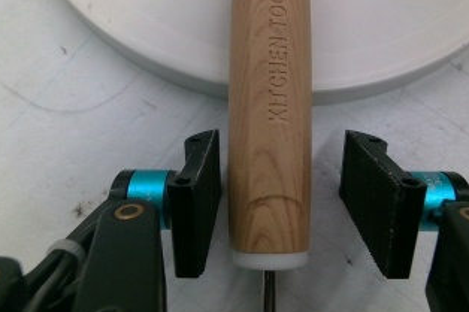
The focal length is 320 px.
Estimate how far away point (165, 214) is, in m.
0.073
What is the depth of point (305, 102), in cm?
7.7
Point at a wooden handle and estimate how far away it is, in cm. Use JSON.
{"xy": [269, 82], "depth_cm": 7.5}
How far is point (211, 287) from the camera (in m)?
0.101
